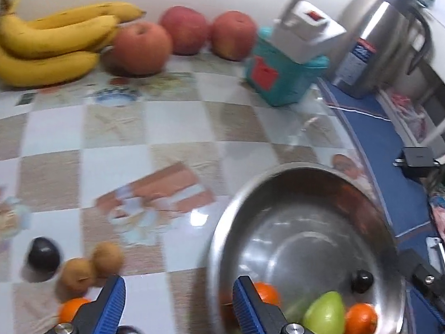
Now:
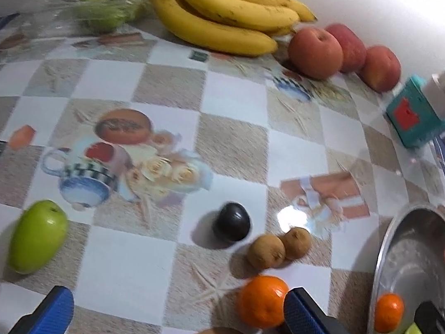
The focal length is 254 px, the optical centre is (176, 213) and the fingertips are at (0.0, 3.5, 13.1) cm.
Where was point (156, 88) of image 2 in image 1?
out of view
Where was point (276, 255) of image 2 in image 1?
[81, 278]
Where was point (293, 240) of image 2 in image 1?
[95, 258]
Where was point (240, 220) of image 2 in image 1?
[47, 253]
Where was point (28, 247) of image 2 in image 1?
out of view
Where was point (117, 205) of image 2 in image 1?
out of view
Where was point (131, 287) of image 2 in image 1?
out of view
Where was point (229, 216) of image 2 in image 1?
[36, 252]
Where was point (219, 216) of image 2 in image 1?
[29, 254]
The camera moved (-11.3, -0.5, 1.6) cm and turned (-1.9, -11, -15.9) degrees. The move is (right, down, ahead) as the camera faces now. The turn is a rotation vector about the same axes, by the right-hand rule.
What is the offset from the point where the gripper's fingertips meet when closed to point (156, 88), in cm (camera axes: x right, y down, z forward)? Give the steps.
Same point in image 1: out of view, so can't triangulate
Estimated depth ~ 23.1 cm
Right of the camera ~ -2.0 cm
Down from the camera ~ -12.5 cm
Offset = (right, down, depth) - fingertips = (-2.0, -12.5, 23.1) - (0.0, 3.5, 13.1) = (-2.0, -16.0, 10.0) cm
Between the fingers? no
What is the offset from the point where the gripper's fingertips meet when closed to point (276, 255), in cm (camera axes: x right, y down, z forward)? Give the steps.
Same point in image 1: (81, 278)
Lens distortion: too large to triangulate
Estimated depth ~ 16.3 cm
Right of the camera ~ 6.9 cm
Down from the camera ~ 2.9 cm
Offset = (right, down, depth) - fingertips = (6.9, 2.9, 16.3) - (0.0, 3.5, 13.1) = (6.9, -0.6, 3.2) cm
Between the fingers? no
